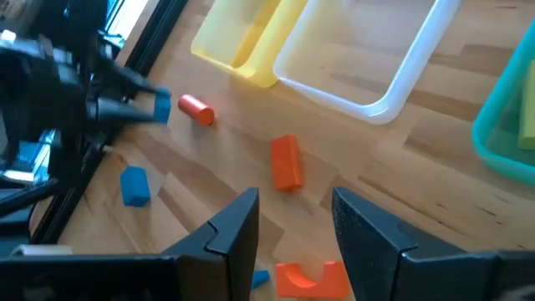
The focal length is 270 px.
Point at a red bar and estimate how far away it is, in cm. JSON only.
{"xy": [287, 162], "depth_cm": 30.7}
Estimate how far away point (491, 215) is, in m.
0.21
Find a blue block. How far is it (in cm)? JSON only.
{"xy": [161, 107], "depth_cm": 31.8}
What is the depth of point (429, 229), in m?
0.23
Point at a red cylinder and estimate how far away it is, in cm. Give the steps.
Pixel: (195, 109)
Edge pixels: (178, 99), (214, 122)
Size in the image = sqrt((214 - 178)^2 + (122 - 99)^2) = 43 px
Real size ≈ 6.9 cm
Depth = focal length * real size / size in the image = 270 * 6.9 / 43 = 43.3 cm
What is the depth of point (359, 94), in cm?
29.9
